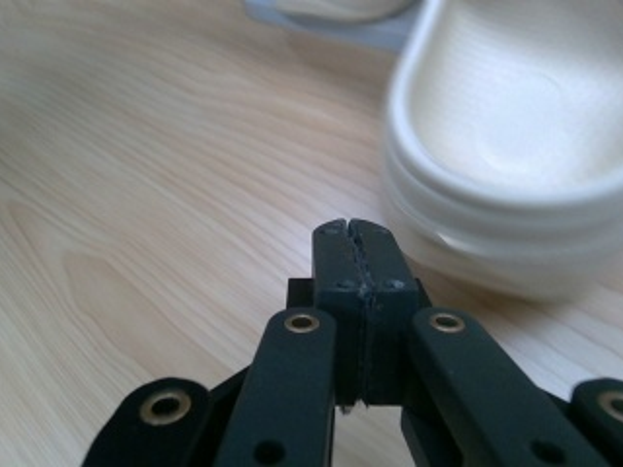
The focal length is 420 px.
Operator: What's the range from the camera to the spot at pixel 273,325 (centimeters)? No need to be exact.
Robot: about 7 centimeters
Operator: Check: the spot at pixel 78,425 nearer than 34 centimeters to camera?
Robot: yes
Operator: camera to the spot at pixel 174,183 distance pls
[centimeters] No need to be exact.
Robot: about 21 centimeters
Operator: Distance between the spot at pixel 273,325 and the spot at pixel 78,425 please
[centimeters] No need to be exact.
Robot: about 14 centimeters
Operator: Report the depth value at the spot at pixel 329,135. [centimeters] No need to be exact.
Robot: about 20 centimeters
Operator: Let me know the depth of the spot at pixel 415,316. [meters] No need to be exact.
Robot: about 0.08 meters
